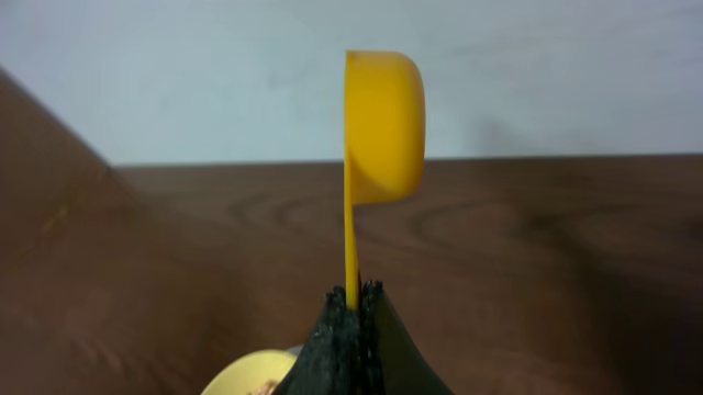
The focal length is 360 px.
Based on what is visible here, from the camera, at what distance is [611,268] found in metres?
0.29

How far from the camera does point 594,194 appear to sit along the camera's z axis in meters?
0.34

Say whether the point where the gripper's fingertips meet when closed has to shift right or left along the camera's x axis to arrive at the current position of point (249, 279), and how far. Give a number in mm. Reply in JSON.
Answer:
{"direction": "left", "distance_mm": 122}

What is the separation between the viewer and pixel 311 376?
0.06 m

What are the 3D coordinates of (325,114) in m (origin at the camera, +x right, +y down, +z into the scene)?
(-0.030, -0.107, 0.471)

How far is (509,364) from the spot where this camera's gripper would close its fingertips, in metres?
0.24

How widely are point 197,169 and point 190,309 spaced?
32.9cm

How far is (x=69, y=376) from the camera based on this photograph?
445 mm

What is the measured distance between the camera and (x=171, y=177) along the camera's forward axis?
27.98 inches

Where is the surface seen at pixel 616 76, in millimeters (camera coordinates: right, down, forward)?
(235, -104, 308)

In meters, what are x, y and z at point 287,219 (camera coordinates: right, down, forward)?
(-0.083, 0.033, 0.490)

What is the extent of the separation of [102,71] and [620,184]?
2.408ft

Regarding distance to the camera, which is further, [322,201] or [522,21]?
[322,201]

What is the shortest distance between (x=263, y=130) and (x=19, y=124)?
1.865 feet

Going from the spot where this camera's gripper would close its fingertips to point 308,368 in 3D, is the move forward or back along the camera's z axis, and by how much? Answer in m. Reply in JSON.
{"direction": "back", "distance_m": 0.030}

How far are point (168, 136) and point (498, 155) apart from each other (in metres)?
0.57

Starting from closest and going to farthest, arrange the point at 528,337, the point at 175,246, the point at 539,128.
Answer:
1. the point at 528,337
2. the point at 539,128
3. the point at 175,246

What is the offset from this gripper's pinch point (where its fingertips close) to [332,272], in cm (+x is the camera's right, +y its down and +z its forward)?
(-1.8, 5.2, 30.6)

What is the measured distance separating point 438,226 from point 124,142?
26.96 inches

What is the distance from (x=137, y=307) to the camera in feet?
1.59

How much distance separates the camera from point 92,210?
749 mm

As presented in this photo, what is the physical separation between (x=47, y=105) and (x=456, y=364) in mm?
914

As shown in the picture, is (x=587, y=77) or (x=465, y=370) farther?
(x=587, y=77)

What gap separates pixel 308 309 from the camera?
1.246ft

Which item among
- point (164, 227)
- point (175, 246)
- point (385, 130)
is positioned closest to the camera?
point (385, 130)

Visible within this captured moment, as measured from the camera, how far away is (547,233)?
13.23 inches

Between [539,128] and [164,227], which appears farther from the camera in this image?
[164,227]
